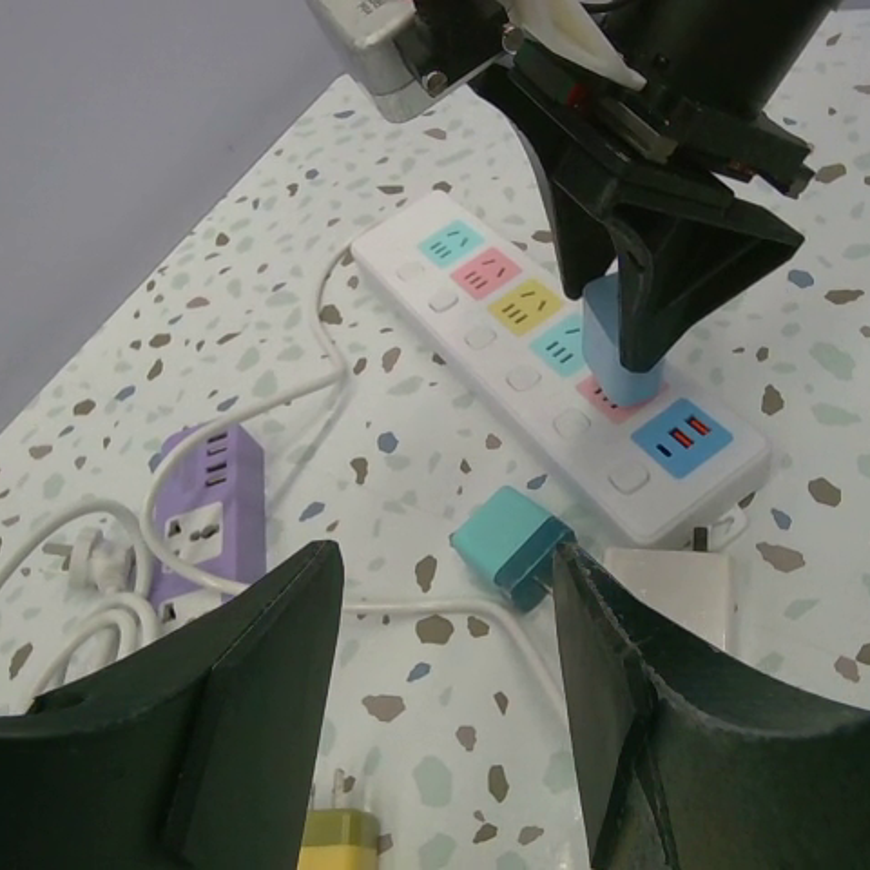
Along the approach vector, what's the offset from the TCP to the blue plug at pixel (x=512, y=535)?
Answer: 0.101 metres
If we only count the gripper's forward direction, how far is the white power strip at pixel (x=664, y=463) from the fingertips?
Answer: 0.123 metres
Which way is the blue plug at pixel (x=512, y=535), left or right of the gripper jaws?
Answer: right
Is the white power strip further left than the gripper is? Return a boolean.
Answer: false
